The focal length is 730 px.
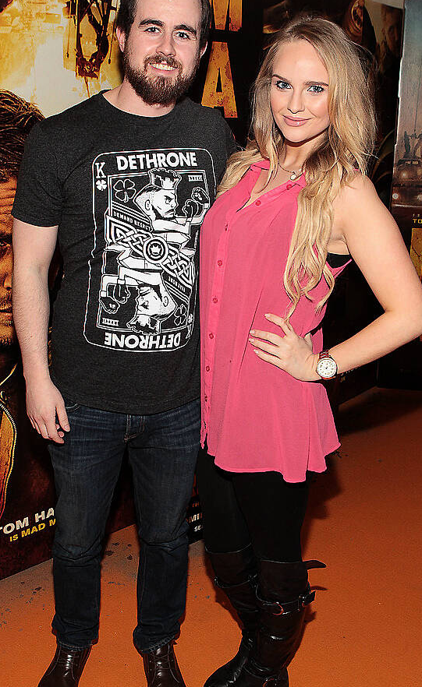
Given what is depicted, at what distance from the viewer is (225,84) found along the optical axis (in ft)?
8.82

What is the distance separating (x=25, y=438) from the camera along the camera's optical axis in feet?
8.24

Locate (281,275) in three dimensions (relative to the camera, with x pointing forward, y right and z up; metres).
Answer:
(1.69, 0.16, 0.16)

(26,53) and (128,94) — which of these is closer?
(128,94)

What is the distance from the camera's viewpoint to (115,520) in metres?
2.93

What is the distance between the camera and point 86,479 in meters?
1.87

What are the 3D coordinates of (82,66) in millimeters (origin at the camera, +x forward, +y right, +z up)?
(2385, -422, 909)

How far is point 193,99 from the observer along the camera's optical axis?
2.63m

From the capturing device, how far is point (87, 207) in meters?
1.74

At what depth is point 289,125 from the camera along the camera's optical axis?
67.2 inches

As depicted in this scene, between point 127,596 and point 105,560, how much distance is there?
0.26m

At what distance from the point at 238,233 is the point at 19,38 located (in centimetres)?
106

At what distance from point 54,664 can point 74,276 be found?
1.08 metres

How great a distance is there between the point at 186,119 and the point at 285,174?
304 millimetres

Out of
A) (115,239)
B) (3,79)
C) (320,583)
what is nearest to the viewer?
(115,239)

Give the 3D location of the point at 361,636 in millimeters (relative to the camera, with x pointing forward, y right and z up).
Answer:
(2366, 484, -945)

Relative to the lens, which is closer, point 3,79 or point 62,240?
point 62,240

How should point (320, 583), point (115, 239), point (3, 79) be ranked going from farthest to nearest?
point (320, 583), point (3, 79), point (115, 239)

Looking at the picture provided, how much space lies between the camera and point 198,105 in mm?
1960

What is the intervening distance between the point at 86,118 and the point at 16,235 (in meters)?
0.33

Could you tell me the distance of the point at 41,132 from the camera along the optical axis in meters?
1.73

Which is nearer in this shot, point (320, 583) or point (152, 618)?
point (152, 618)

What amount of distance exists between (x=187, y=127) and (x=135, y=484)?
0.96 metres
